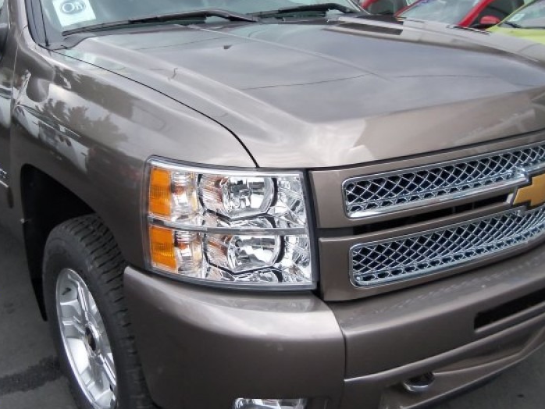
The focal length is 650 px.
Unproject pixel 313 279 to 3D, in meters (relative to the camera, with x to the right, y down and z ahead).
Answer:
(0.11, 0.20, 1.74)

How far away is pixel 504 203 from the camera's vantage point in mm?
1966

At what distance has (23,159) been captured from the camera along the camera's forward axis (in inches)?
96.4

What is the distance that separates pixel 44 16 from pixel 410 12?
8138mm

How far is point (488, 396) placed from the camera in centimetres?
274

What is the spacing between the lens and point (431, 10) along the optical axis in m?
9.56

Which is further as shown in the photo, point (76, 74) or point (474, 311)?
point (76, 74)

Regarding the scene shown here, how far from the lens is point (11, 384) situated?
2762 millimetres

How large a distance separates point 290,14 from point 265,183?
1702 mm

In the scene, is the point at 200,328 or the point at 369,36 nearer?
the point at 200,328

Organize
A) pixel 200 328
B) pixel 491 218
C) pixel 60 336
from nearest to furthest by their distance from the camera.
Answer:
pixel 200 328
pixel 491 218
pixel 60 336

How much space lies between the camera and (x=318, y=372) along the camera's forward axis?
1670 millimetres

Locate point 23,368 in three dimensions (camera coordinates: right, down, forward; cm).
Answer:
(-114, 75, 289)

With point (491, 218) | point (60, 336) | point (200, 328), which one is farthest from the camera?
point (60, 336)

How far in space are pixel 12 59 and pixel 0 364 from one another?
1388 millimetres

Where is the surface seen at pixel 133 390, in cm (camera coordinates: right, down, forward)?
(-44, 58, 200)

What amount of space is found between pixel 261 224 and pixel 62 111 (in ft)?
3.02

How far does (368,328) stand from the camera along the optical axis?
5.52 ft

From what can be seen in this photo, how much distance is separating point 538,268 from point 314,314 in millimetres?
811

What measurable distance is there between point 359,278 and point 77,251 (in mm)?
971

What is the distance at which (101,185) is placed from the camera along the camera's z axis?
192 centimetres

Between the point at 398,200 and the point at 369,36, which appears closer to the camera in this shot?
the point at 398,200

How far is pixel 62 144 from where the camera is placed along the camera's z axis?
2.13 m
